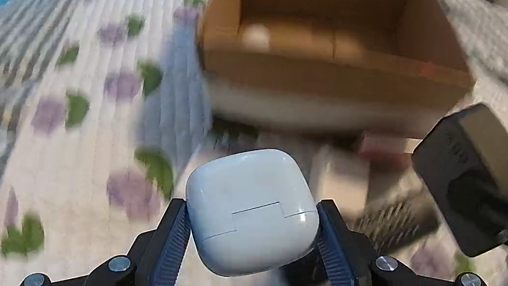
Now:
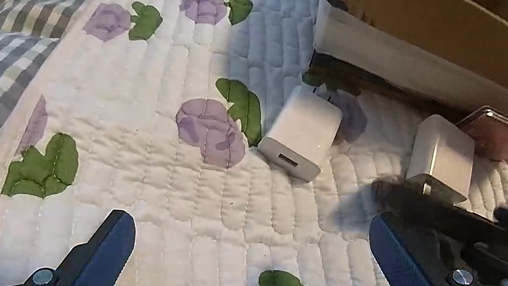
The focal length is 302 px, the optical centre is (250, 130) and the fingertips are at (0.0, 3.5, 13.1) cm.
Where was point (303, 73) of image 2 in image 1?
[207, 129]
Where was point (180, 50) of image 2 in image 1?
[105, 128]
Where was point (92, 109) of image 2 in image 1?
[47, 191]
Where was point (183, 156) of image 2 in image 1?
[115, 216]
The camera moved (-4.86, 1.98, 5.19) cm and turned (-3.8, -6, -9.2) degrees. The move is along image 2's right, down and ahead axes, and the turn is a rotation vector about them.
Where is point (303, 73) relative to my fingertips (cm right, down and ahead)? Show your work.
In image 1: (207, 129)
Lens distortion: small
Without the rotation = (207, 129) rotated by (3.8, 6, 9.2) degrees = (241, 105)
Disparity in x = 241 − 303 = -62 px
Pixels from centre = 241 − 250 = -9 px
Depth = (focal length × move right − pixels from centre × move ahead) / disparity = (302 × (-4.86) − (-9) × 5.19) / (-62) = (-1467.72 − (-46.71)) / (-62) = -1421.01 / (-62) = 22.9 cm
Right of the camera = (x − centre x) × depth / focal length = (303 − 250) × 22.9 / 302 = 4.0 cm
Down from the camera = (y − centre y) × depth / focal length = (73 − 130) × 22.9 / 302 = -4.3 cm
Offset = (right, down, depth) − fingertips = (4.0, -4.3, 22.9) − (0.0, 3.5, 13.1) = (4.0, -7.8, 9.8) cm
Between the fingers? no
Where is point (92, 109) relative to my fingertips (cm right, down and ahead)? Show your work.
In image 1: (47, 191)
Lens distortion: too large to triangulate
Estimated depth ≈ 14.0 cm
Right of the camera ≈ -8.2 cm
Down from the camera ≈ -1.0 cm
Offset = (right, down, depth) − fingertips = (-8.2, -1.0, 14.0) − (0.0, 3.5, 13.1) = (-8.2, -4.5, 0.9) cm
Between the fingers? no
